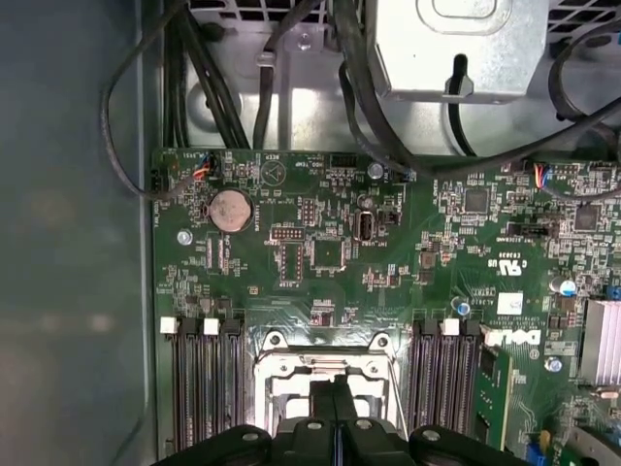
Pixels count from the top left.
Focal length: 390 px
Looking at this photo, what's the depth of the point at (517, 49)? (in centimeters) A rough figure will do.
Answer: Depth: 11 centimeters.
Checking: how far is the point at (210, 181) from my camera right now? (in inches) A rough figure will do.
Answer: Depth: 8 inches.
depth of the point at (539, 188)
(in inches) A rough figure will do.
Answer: Depth: 8 inches.
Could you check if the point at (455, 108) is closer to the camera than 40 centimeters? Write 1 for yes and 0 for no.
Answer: 1
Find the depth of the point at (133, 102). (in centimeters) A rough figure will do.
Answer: Looks like 17 centimeters.
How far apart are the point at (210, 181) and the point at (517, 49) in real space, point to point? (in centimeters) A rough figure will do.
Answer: 14 centimeters or so.
